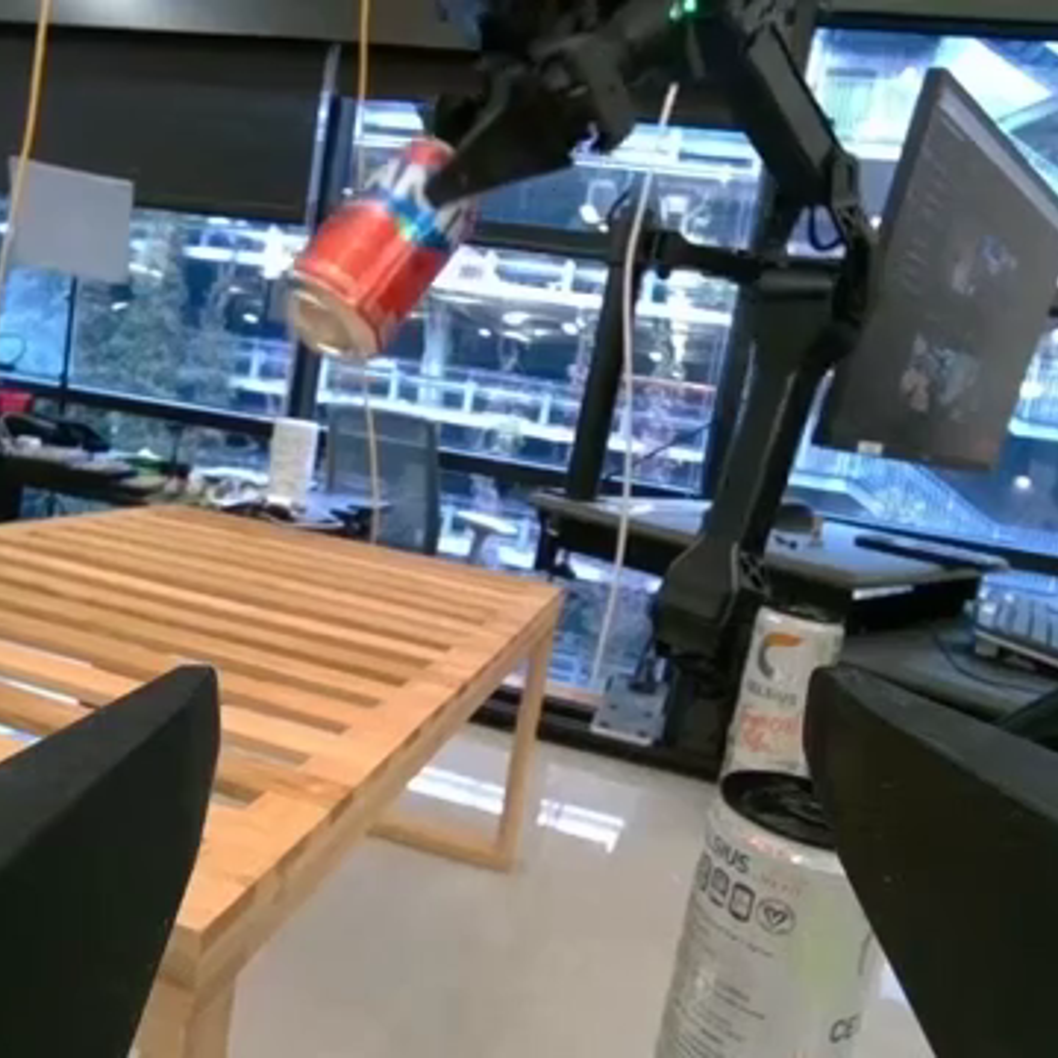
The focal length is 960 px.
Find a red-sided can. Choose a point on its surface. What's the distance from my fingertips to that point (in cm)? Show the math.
Where the fingertips would meet: pixel (508, 705), depth ≈ 11.0 cm
Red-sided can: pixel (383, 248), depth ≈ 49.0 cm
Forward = object depth − fingertip depth = 49.0 − 11.0 = 38.0 cm
Right of the fingertips ≈ -2.9 cm
Down from the fingertips ≈ -16.9 cm
Straight-line distance = √(forward² + right² + down²) = √(38.0² + (-2.9)² + (-16.9)²) = 41.7 cm
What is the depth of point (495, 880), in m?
0.531
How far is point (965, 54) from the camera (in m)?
3.090
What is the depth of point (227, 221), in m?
3.450
